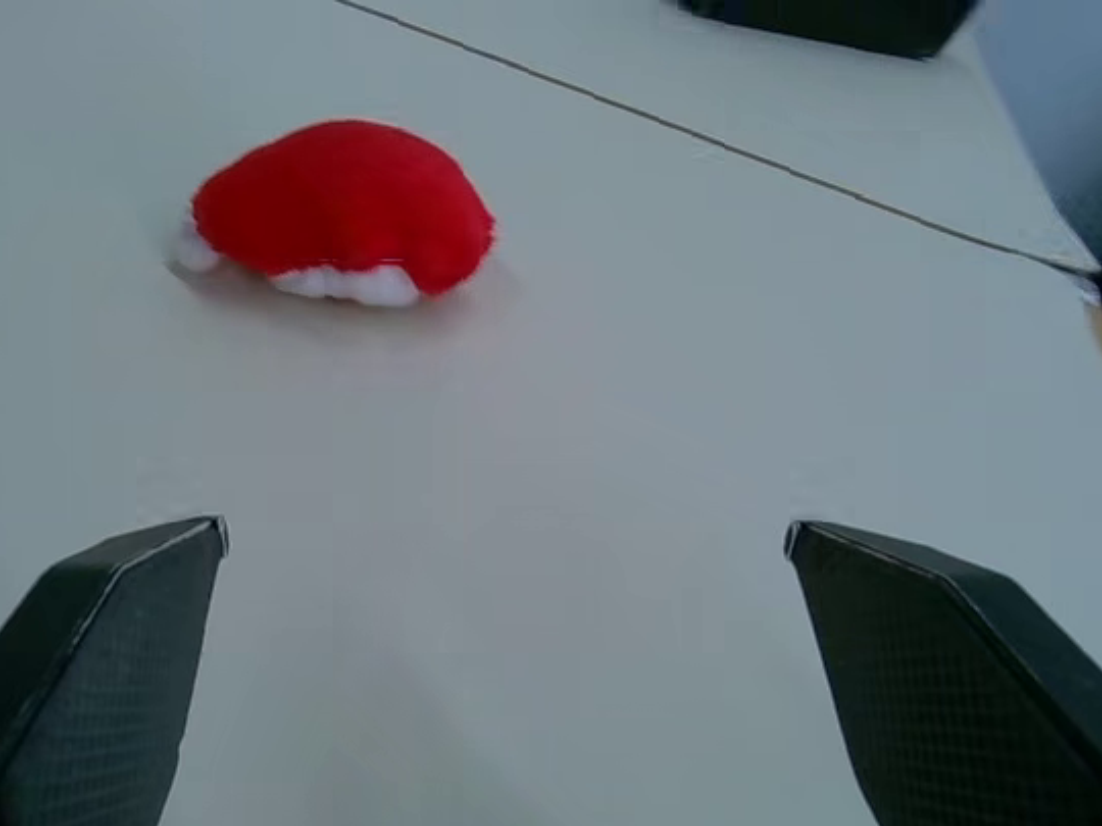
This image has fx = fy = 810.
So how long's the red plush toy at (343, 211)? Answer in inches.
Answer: 3.2 inches
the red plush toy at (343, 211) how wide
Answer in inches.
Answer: 1.9 inches
